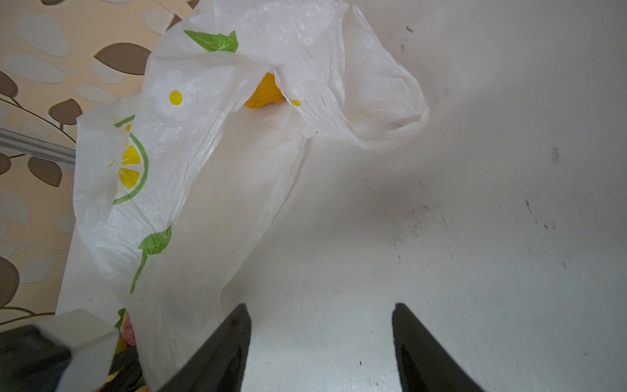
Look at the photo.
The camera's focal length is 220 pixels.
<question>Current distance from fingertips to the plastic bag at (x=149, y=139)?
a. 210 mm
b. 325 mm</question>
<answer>a</answer>
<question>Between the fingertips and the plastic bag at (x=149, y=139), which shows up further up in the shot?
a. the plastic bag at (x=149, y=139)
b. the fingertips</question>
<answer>a</answer>
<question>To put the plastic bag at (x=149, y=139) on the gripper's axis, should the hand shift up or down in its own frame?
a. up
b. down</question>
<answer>a</answer>
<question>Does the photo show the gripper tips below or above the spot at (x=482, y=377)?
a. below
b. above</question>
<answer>b</answer>
